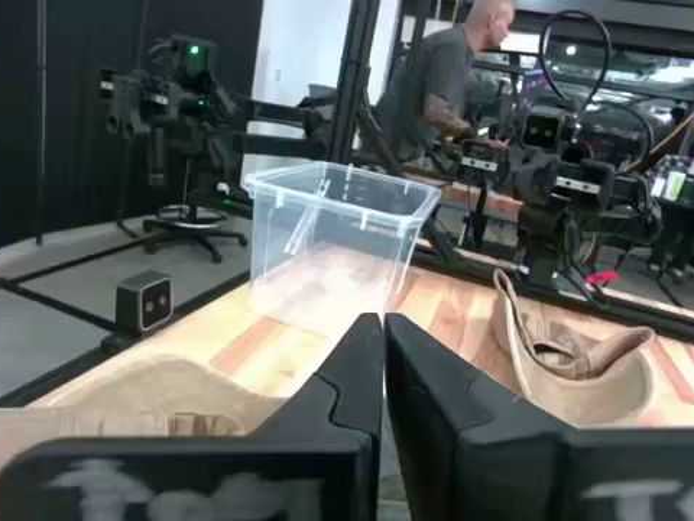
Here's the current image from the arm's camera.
pixel <87, 272> depth (from camera): 8 ft
pixel <662, 379> depth (from camera): 2 ft
pixel <113, 49> depth (from camera): 8 ft
pixel <104, 193> depth (from camera): 9 ft
pixel <252, 39> depth (from camera): 11 ft
